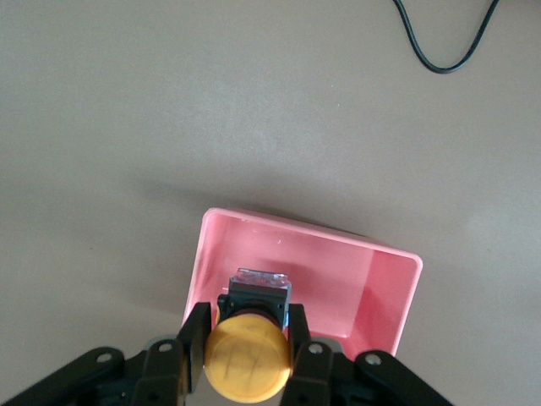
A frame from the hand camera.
> how far the pink-red box near [372, 288] from the yellow button near [247, 360]
Roughly is fine.
16 cm
> how far the surface at [96, 52] from the surface at [210, 116]
Roughly is fine.
10 cm
> how far the surface at [62, 98] from the surface at [226, 300]
Roughly is fine.
22 cm
> how far the surface at [147, 64] from the surface at [218, 260]
Roughly is fine.
17 cm
> From where the camera is, is the yellow button near [247, 360] the more distant one compared to the pink-red box near [372, 288]?
no
> please estimate depth for the surface at [62, 98]
Roughly is fine.
27 cm
> Estimate depth: the surface at [147, 64]. Roughly is fine.
26 cm
> Depth reading at the surface at [296, 177]? Roughly is fine.
27 cm
